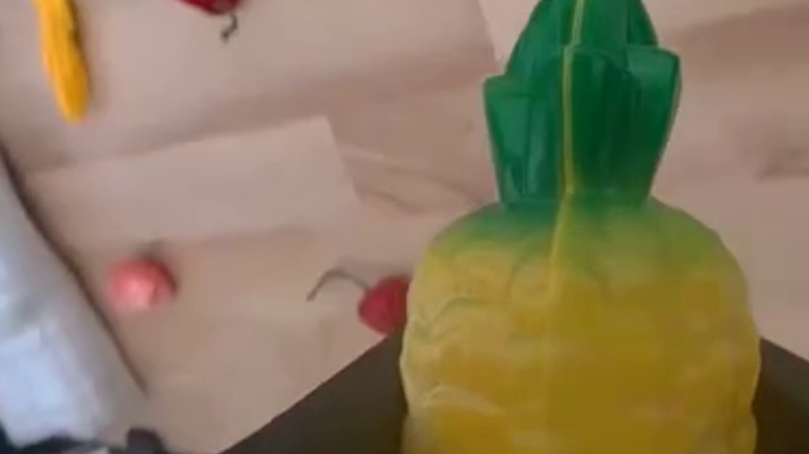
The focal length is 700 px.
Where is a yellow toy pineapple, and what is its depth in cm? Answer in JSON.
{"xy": [575, 379], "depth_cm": 7.2}
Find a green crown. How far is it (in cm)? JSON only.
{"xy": [575, 104], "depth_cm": 8.0}
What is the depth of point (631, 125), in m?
0.082
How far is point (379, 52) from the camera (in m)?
0.249
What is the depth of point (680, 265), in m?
0.076
